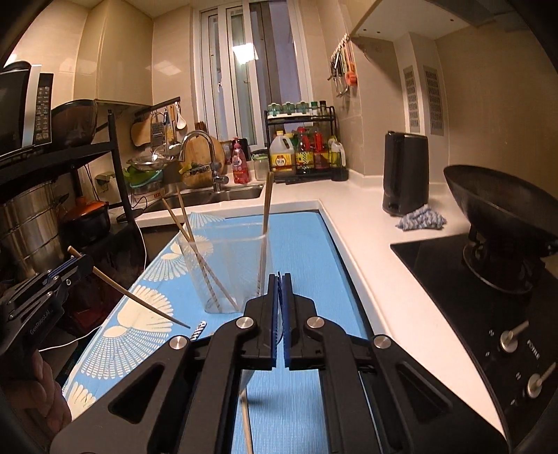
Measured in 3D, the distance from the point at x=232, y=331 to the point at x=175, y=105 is one hundred fifty-three centimetres.
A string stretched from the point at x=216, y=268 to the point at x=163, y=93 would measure one hundred forty-four centimetres.
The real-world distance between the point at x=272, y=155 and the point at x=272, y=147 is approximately five centimetres.
